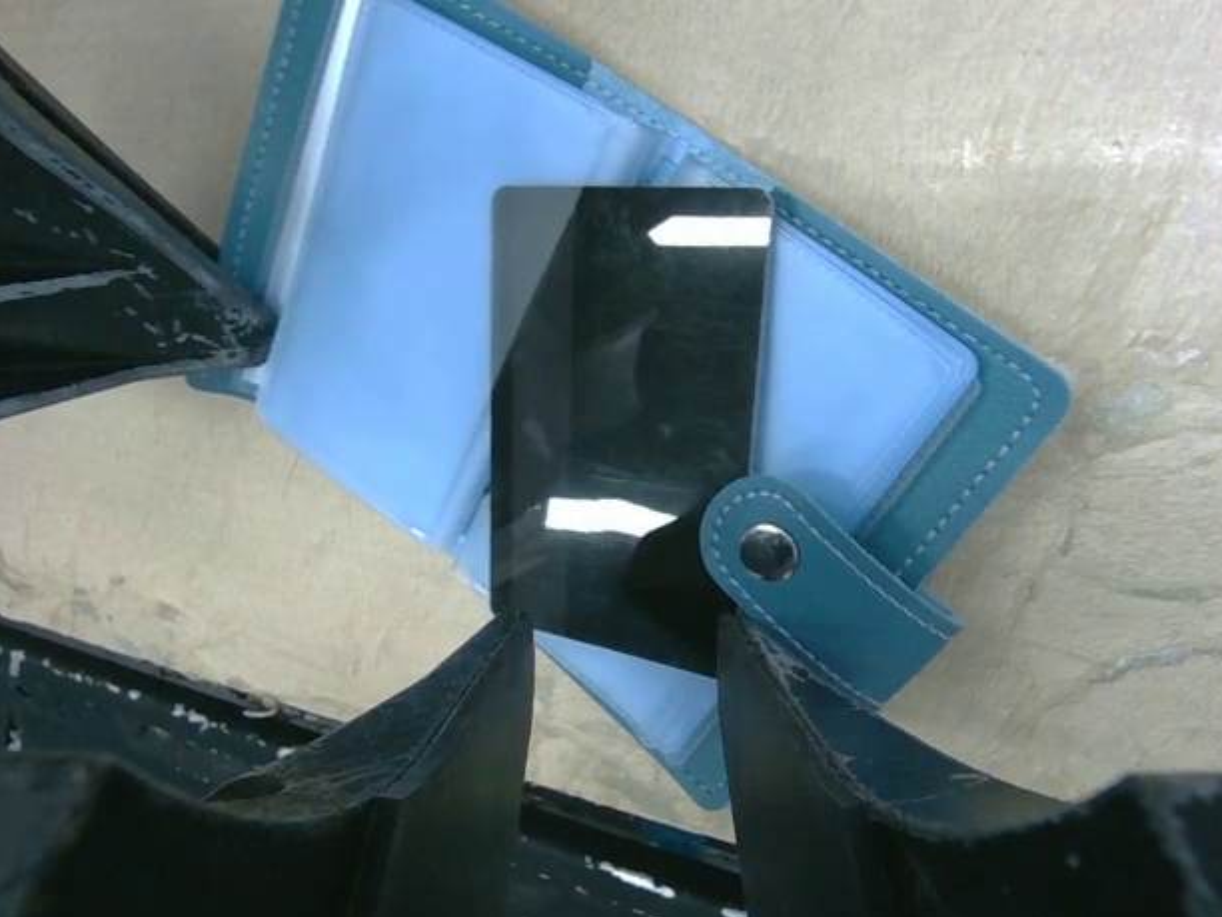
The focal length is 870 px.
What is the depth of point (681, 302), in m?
0.145
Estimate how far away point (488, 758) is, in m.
0.102
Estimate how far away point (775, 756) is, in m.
0.091
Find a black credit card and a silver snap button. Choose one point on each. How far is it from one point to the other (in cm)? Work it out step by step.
Black credit card: at (631, 264), depth: about 14.8 cm
Silver snap button: at (767, 544), depth: about 13.9 cm
Offset in the image plane: about 5.2 cm
Depth offset = 14.8 - 13.9 = 0.9 cm
Distance = sqrt(offset in the image plane^2 + depth offset^2) = sqrt(5.2^2 + 0.9^2) = 5.3 cm
